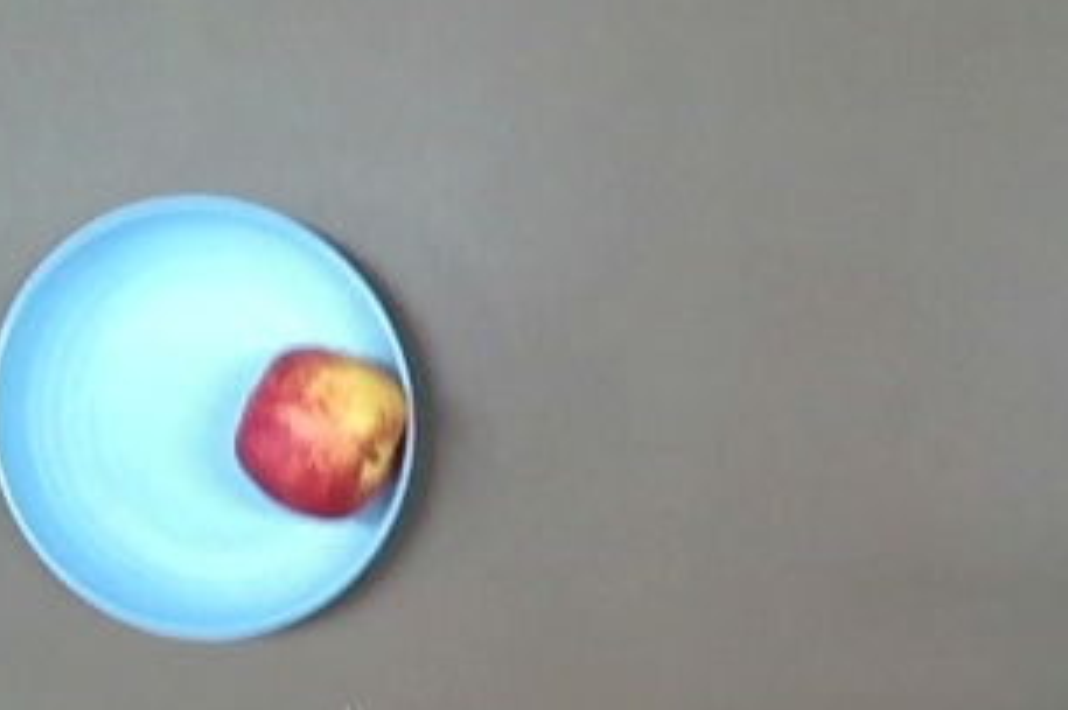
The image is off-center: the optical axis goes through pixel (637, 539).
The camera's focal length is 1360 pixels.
With axes x right, y down, z forward, give the vector in millimetres that goes from the camera to the apple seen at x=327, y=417. (-130, -51, 571)
